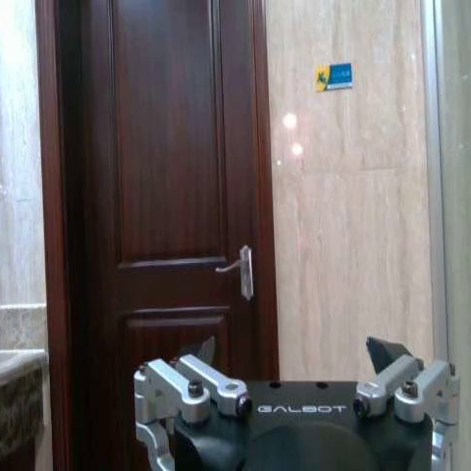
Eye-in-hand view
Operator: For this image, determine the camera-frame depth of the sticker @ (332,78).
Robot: ~1052 mm
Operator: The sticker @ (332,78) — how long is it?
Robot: ~119 mm
